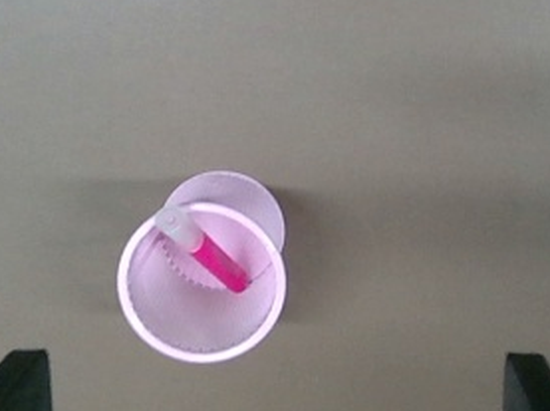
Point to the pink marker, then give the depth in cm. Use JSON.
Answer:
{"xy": [217, 259], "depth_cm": 45.9}

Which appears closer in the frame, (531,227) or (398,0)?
(398,0)

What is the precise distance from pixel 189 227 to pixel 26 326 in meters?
0.19

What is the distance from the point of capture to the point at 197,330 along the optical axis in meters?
0.47

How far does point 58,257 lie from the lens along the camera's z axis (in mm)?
530

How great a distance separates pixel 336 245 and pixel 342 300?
0.128 ft

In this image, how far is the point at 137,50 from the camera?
49.2 cm

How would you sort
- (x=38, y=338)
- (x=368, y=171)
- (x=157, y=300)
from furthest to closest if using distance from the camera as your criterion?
(x=38, y=338) → (x=368, y=171) → (x=157, y=300)

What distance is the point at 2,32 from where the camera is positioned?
0.49m

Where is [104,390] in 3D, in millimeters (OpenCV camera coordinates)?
(-116, 124, 553)

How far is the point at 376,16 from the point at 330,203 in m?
0.13

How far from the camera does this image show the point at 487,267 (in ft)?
1.70

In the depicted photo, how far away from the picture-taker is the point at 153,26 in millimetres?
487

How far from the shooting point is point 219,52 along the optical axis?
489 millimetres

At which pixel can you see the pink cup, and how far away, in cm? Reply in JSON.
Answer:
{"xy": [183, 322], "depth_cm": 46.9}

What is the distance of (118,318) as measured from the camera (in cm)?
54.0

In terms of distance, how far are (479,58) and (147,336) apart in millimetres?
264

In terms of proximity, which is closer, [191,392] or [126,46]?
[126,46]

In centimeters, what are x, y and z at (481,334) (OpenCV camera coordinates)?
(14.1, 8.7, 53.1)
